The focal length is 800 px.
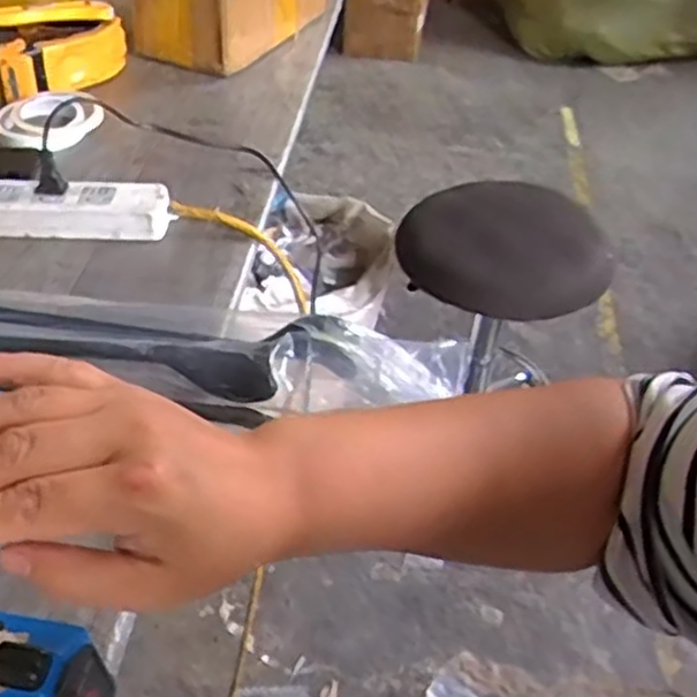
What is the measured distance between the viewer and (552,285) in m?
1.054

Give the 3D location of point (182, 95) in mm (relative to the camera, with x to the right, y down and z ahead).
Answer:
(-183, -277, 861)

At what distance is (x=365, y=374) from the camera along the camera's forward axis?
550 millimetres

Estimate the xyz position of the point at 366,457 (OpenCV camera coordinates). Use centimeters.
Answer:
(0.7, 4.5, 33.1)

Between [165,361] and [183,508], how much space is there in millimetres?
271

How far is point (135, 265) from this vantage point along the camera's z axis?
2.142ft

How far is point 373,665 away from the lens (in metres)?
1.191

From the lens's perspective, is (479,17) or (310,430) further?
(479,17)

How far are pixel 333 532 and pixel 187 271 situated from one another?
37.7 centimetres

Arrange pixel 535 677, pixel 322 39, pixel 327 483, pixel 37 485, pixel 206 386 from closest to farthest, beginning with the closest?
pixel 37 485 → pixel 327 483 → pixel 206 386 → pixel 322 39 → pixel 535 677

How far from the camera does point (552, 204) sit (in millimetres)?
1128

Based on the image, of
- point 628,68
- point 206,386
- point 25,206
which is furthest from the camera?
point 628,68

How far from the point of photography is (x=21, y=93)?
80.6 cm

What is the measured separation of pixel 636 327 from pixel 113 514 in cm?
146.6

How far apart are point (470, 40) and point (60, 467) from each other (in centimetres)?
191.8

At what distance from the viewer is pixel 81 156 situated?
2.556ft

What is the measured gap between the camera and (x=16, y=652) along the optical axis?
32.2cm

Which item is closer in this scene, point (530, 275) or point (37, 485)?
point (37, 485)

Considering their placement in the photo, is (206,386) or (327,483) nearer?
(327,483)

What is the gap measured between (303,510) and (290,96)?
638 mm

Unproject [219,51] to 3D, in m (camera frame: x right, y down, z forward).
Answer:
(-0.144, -0.328, 0.871)

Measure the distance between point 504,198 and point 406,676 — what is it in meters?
0.697

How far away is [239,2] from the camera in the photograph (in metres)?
0.828
